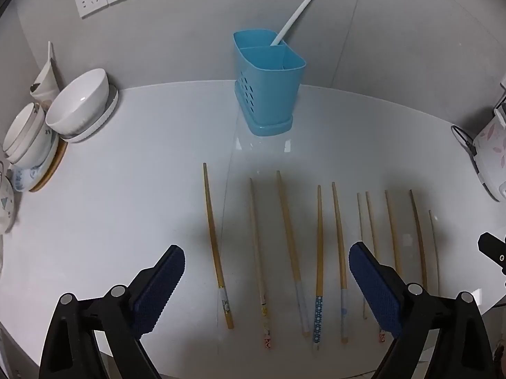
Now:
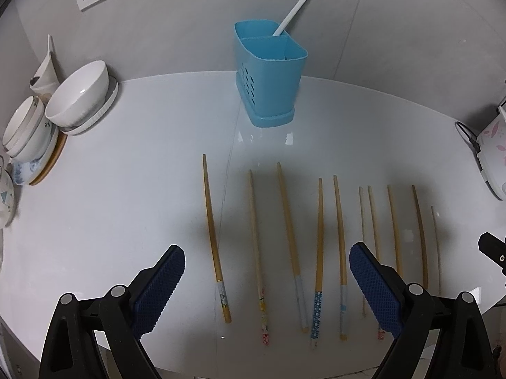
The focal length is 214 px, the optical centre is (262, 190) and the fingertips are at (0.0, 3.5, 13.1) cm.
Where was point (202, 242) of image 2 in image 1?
[203, 248]
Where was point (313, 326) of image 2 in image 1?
[315, 330]
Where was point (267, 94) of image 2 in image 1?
[266, 103]
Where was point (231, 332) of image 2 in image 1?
[234, 337]
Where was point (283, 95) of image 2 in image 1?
[283, 104]
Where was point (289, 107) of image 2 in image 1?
[288, 115]
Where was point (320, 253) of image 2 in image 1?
[320, 258]
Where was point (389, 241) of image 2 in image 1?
[388, 245]
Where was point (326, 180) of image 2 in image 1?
[325, 187]
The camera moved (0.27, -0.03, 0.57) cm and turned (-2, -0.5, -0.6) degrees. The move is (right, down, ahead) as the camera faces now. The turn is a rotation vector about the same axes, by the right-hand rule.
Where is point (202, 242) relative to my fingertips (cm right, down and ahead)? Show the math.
Match in image 1: (203, 248)
Lens distortion: small
With the camera's turn undone = (203, 248) rotated by (2, 0.5, 0.6) degrees = (205, 239)
Parallax in x = 205 − 202 = 3 px, too small to triangulate
Depth ≈ 27.3 cm
Right of the camera ≈ -8.2 cm
Down from the camera ≈ 6.9 cm
From the fingertips = (right, down, depth) − fingertips = (-8.2, 6.9, 27.3) − (0.0, 3.5, 13.1) = (-8.2, 3.4, 14.2) cm
Is that point where the fingertips would close? no
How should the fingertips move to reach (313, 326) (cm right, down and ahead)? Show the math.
Match in image 1: (315, 330)
Lens distortion: too large to triangulate
Depth ≈ 23.4 cm
Right of the camera ≈ 6.7 cm
Down from the camera ≈ 17.9 cm
From the fingertips = (right, down, depth) − fingertips = (6.7, 17.9, 23.4) − (0.0, 3.5, 13.1) = (6.7, 14.4, 10.3) cm
Is that point where the fingertips would close? no
